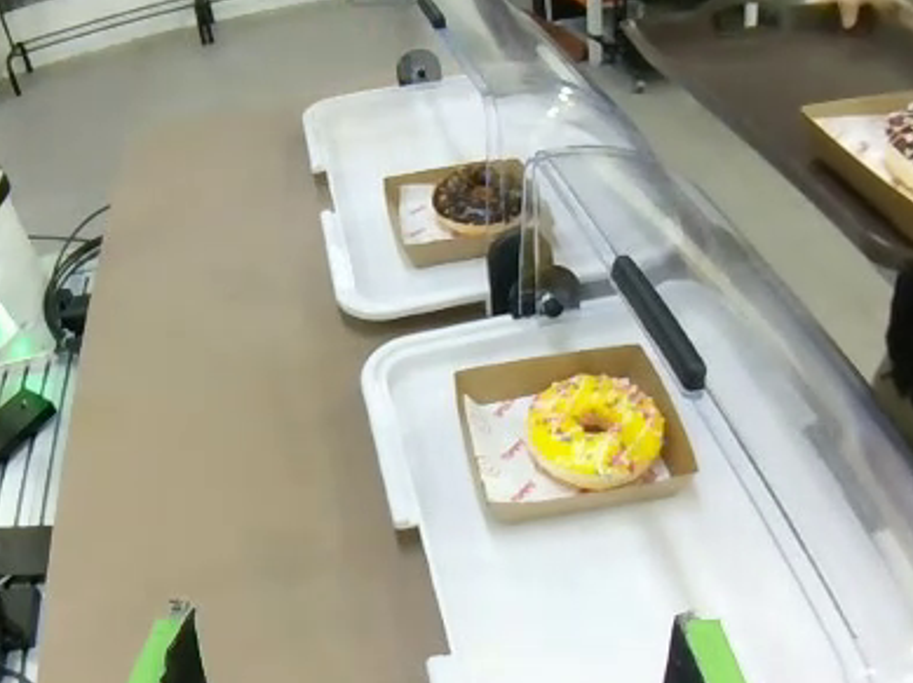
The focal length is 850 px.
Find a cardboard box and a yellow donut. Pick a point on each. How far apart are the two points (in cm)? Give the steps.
Cardboard box: at (524, 376), depth: about 62.1 cm
Yellow donut: at (592, 428), depth: about 56.9 cm
Offset in the image plane: about 5.3 cm
Depth offset = 62.1 - 56.9 = 5.2 cm
Distance = sqrt(offset in the image plane^2 + depth offset^2) = sqrt(5.3^2 + 5.2^2) = 7.4 cm
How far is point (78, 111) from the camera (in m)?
3.48
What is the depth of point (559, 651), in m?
0.48
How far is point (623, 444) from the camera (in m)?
0.55
